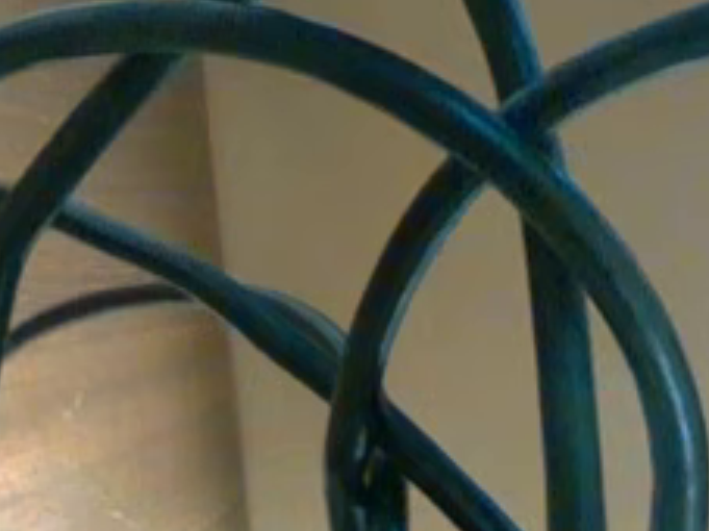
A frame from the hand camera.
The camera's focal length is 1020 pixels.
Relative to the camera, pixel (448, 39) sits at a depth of 874 mm.
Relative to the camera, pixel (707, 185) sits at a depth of 820 mm.
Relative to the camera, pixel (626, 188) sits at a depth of 836 mm.
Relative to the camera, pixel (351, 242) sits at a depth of 901 mm.
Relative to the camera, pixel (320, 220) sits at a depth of 908 mm.
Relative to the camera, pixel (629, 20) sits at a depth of 832 mm.
